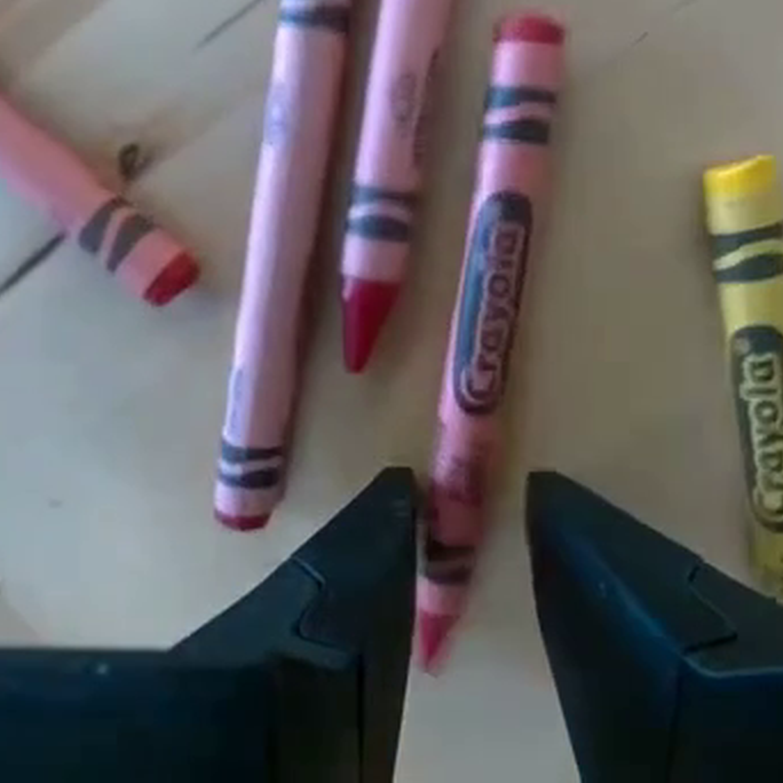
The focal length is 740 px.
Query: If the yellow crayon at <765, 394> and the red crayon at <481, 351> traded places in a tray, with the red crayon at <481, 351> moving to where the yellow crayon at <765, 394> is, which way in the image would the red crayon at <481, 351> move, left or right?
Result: right
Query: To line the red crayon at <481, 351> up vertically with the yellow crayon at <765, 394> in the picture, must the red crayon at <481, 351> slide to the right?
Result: yes
